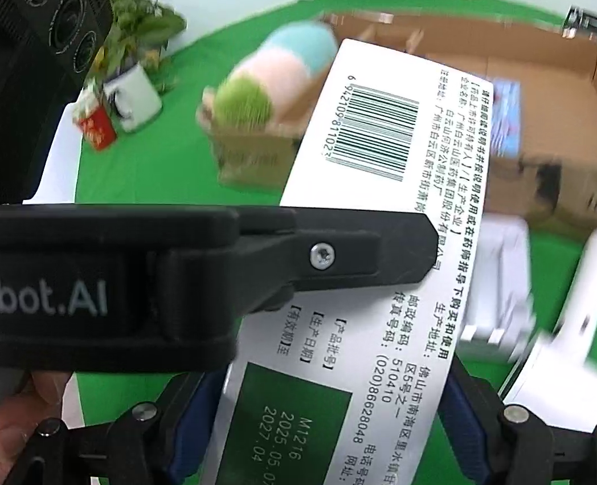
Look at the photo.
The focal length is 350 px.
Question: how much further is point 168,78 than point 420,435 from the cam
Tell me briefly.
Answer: The front-to-back separation from point 420,435 back to point 168,78 is 0.642 m.

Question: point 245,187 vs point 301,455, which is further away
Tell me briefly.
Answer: Of the two, point 245,187 and point 301,455, the farther is point 245,187.

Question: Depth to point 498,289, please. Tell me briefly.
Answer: In camera coordinates, point 498,289 has a depth of 0.184 m.

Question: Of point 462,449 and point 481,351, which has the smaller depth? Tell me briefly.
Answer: For point 462,449 versus point 481,351, closer to the camera is point 462,449.

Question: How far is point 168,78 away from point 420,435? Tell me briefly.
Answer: Point 420,435 lies at a distance from point 168,78 of about 0.854 m.

